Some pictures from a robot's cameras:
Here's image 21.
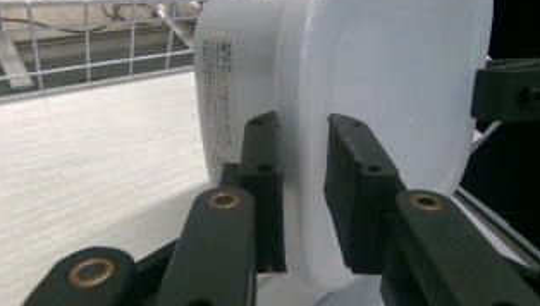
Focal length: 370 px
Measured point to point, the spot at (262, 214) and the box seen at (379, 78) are 99 mm apart.
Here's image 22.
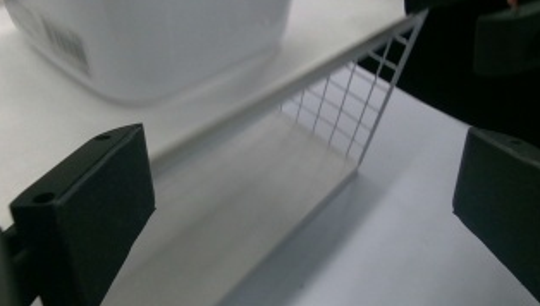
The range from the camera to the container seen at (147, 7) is 138 mm.
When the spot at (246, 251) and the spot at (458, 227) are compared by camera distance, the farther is the spot at (458, 227).
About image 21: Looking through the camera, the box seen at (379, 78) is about 159 mm away.
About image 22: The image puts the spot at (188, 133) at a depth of 156 mm.
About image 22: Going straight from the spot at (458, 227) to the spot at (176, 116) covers 347 mm.
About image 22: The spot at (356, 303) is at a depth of 320 mm.
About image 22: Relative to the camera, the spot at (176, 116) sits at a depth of 163 mm.
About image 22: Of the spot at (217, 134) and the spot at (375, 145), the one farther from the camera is the spot at (375, 145).
